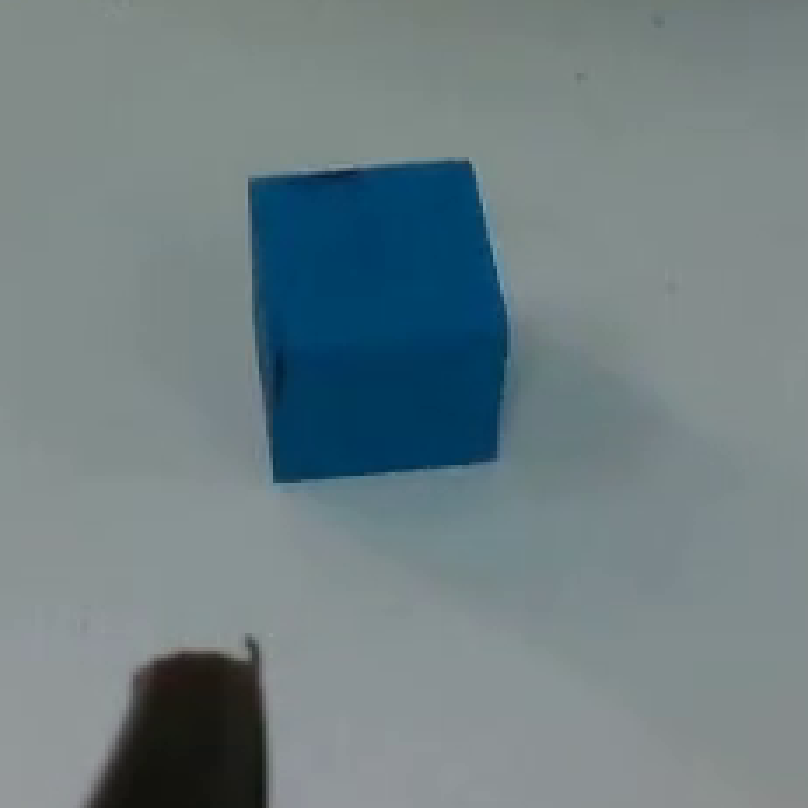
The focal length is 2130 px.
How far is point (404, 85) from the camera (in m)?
0.552
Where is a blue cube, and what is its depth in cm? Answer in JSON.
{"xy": [379, 313], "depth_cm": 43.9}
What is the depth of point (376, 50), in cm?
56.1
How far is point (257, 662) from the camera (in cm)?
44.1
